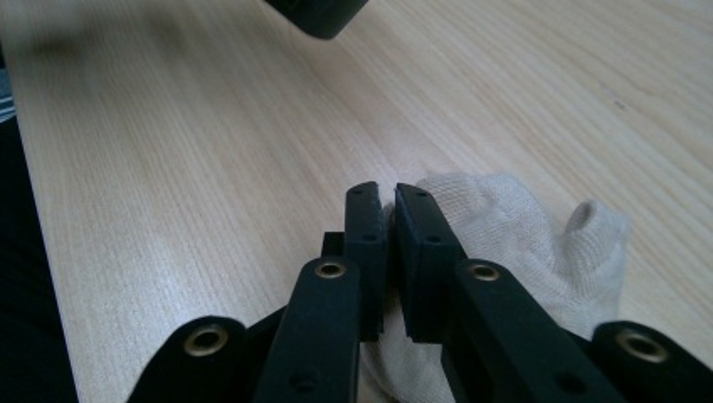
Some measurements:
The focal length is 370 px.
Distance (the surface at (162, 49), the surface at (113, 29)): 3.3cm
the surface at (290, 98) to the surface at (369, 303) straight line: 12.2cm
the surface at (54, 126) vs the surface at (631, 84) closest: The surface at (54, 126)
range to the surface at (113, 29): 19.0cm
